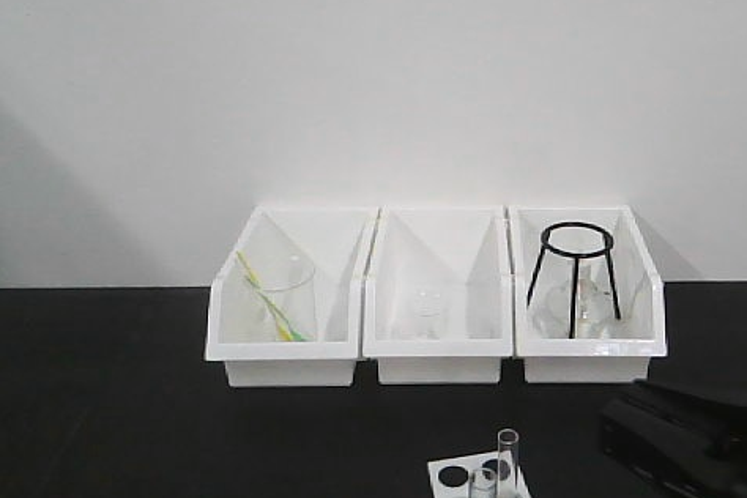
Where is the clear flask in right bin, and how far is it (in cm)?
(552, 312), 94.1 cm
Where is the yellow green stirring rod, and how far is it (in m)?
(286, 327), 0.903 m
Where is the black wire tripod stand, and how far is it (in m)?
(547, 246), 0.980 m
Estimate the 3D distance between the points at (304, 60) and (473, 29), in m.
0.199
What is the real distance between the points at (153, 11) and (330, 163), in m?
0.261
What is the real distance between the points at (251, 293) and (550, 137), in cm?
39.5
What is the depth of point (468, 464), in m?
0.603
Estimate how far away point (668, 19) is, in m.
0.893
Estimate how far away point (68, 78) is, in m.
0.905
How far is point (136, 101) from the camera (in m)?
0.925
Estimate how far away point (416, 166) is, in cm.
95.7
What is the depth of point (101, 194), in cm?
97.0
